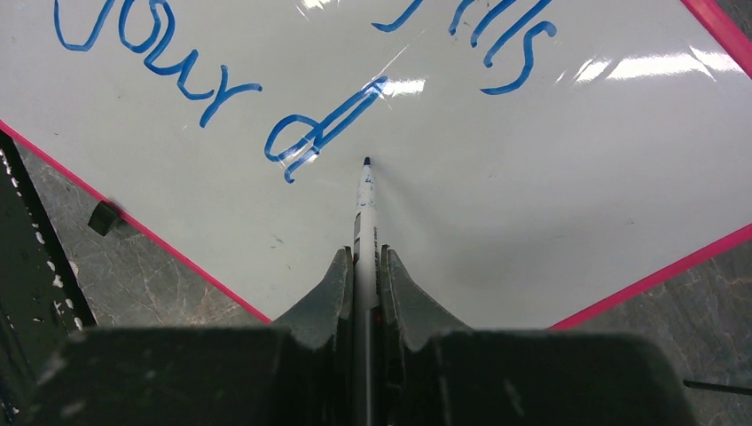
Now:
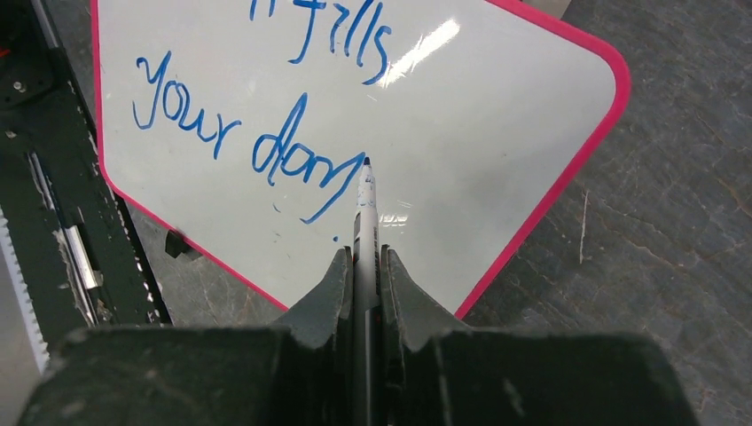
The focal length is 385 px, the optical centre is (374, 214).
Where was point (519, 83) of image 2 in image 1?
[691, 151]
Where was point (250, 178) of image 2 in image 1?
[255, 166]
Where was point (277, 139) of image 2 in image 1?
[316, 126]
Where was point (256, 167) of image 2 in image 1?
[271, 154]
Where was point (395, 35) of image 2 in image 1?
[559, 40]
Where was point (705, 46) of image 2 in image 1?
hidden
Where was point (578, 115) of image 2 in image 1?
[740, 203]
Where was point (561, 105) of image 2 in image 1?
[727, 187]
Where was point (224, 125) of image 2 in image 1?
[230, 84]
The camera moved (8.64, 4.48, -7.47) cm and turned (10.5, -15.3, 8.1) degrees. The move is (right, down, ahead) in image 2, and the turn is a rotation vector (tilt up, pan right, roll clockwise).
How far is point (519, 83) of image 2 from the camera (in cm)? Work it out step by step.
In image 1: (691, 151)
Lens distortion: small
Corrected for the turn = (691, 151) rotated by (-10.5, 15.3, -8.1) degrees = (891, 148)
Shift in x = 891 - 519 = 372 px
Pixels from centre = 891 - 374 = 517 px
Depth = (focal length * move right - pixels from centre * move ahead) / shift = (385 * 8.64 - 517 * (-7.47)) / 372 = (3326.4 - (-3861.99)) / 372 = 7188.39 / 372 = 19.3 cm
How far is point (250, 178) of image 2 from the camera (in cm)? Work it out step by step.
In image 1: (255, 166)
Lens distortion: small
Corrected for the turn = (255, 166) rotated by (-10.5, 15.3, -8.1) degrees = (361, 247)
Shift in x = 361 - 250 = 111 px
Pixels from centre = 361 - 374 = -13 px
Depth = (focal length * move right - pixels from centre * move ahead) / shift = (385 * 8.64 - (-13) * (-7.47)) / 111 = (3326.4 - 97.11) / 111 = 3229.29 / 111 = 29.1 cm
